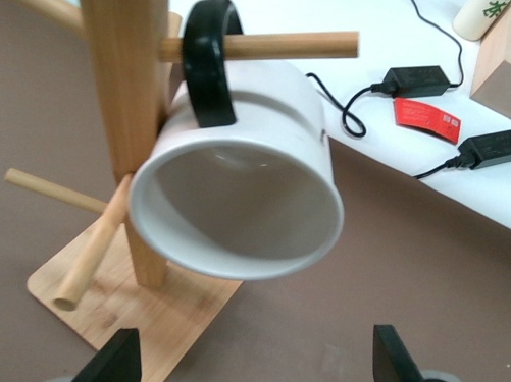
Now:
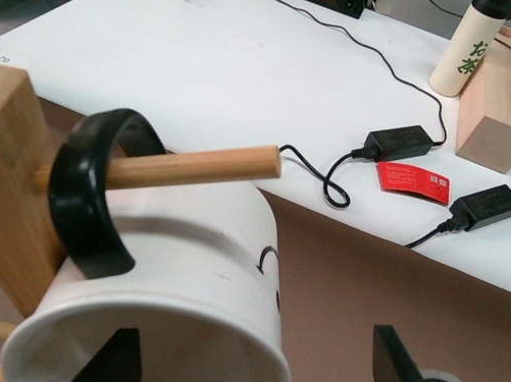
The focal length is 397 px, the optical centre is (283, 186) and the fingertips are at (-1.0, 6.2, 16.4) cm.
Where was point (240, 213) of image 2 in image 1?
[304, 98]
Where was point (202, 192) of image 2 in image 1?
[277, 77]
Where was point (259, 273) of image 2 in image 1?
[321, 144]
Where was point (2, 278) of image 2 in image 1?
[112, 135]
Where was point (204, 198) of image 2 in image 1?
[278, 81]
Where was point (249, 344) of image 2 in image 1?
[320, 190]
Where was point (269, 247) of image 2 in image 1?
[325, 130]
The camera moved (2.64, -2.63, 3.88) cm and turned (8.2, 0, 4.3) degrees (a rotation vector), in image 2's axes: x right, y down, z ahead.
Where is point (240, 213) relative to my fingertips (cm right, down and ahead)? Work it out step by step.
Same point in image 1: (304, 98)
Lens distortion: small
With the camera's turn undone = (304, 98) rotated by (-8.2, 0, -4.3) degrees = (299, 155)
Shift in x = 299 - 240 = 59 px
Pixels from centre = 299 - 283 = 16 px
Depth = (focal length · move right - pixels from centre · move ahead) / shift = (397 · 2.64 - 16 · 3.88) / 59 = (1048.08 - 62.08) / 59 = 986 / 59 = 16.7 cm
Right of the camera = (x - centre x) · depth / focal length = (240 - 283) · 16.7 / 397 = -1.8 cm
Down from the camera = (y - centre y) · depth / focal length = (213 - 186) · 16.7 / 397 = 1.1 cm
Offset = (right, down, depth) - fingertips = (-1.8, 1.1, 16.7) - (-1.0, 6.2, 16.4) = (-0.8, -5.1, 0.3) cm
Between the fingers? no
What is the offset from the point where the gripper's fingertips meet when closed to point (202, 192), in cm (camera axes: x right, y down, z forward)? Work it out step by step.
Same point in image 1: (277, 77)
Lens distortion: small
With the camera's turn undone = (277, 77) rotated by (-8.2, 0, -4.3) degrees = (271, 137)
Shift in x = 271 - 202 = 69 px
Pixels from centre = 271 - 283 = -12 px
Depth = (focal length · move right - pixels from centre · move ahead) / shift = (397 · 2.64 - (-12) · 3.88) / 69 = (1048.08 - (-46.56)) / 69 = 1094.64 / 69 = 15.9 cm
Right of the camera = (x - centre x) · depth / focal length = (202 - 283) · 15.9 / 397 = -3.2 cm
Down from the camera = (y - centre y) · depth / focal length = (192 - 186) · 15.9 / 397 = 0.2 cm
Offset = (right, down, depth) - fingertips = (-3.2, 0.2, 15.9) - (-1.0, 6.2, 16.4) = (-2.2, -6.0, -0.5) cm
Between the fingers? no
